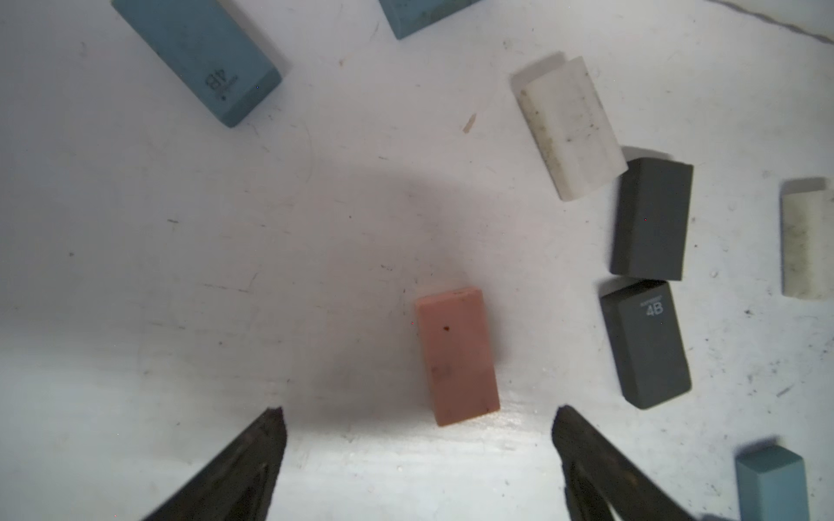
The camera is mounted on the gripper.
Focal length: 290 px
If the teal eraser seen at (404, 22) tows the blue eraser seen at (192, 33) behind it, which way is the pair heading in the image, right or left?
Right.
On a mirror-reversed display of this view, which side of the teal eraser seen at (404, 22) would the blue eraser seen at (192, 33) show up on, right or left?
Right.
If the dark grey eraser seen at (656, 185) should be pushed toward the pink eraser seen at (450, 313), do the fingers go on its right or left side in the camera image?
Right.
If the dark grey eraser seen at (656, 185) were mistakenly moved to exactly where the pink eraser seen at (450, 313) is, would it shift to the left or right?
Left.
